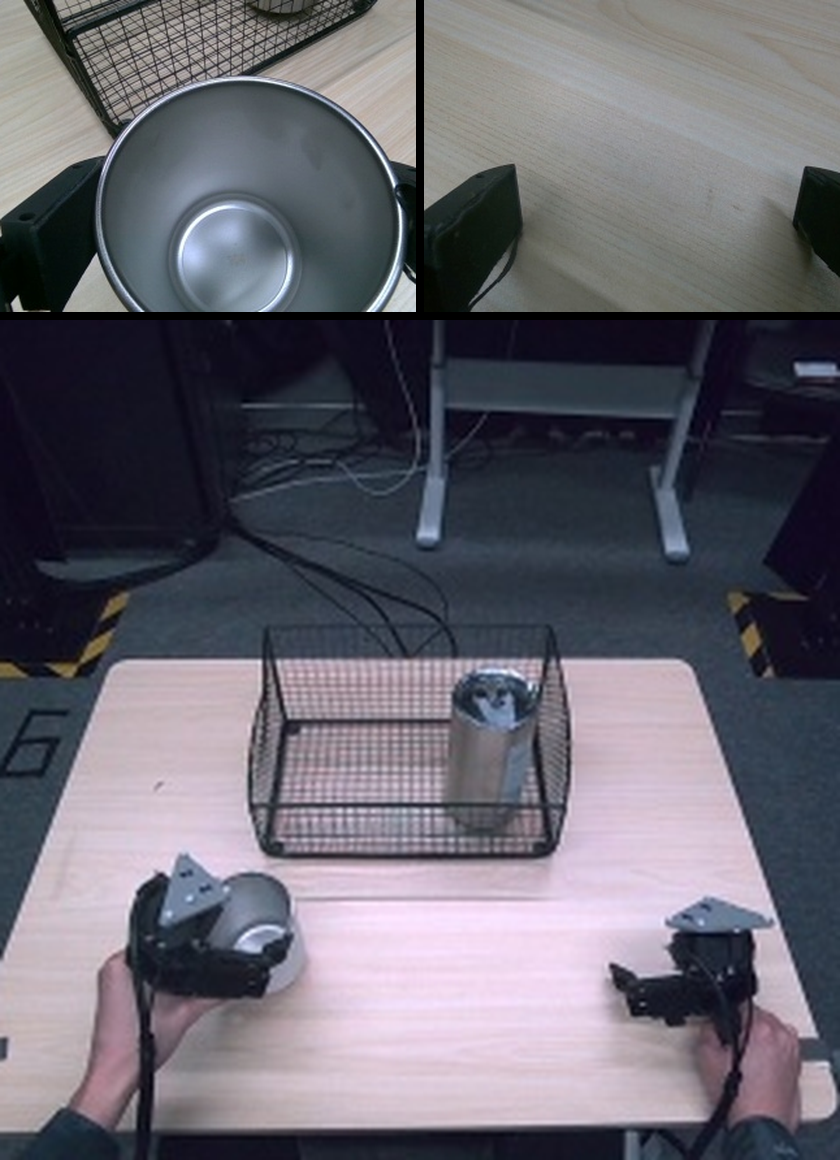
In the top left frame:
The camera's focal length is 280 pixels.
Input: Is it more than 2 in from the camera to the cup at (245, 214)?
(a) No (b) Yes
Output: b
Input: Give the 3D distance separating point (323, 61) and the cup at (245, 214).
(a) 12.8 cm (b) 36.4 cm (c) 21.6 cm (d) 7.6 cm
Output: c
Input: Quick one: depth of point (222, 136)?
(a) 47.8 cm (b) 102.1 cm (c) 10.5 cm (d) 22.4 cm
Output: c
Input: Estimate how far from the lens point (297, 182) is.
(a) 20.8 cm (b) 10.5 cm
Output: b
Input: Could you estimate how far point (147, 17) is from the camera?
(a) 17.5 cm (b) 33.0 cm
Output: b
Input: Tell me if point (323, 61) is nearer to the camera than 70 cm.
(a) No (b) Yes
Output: b
